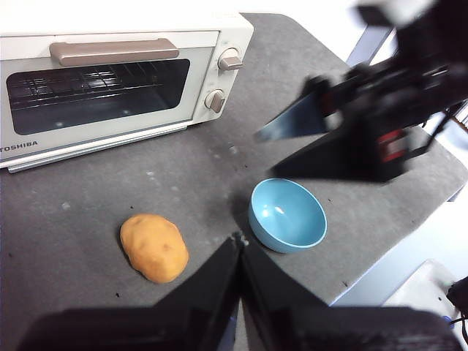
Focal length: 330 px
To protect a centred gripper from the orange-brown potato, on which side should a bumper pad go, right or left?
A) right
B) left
B)
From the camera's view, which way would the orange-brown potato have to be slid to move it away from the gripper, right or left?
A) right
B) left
B)
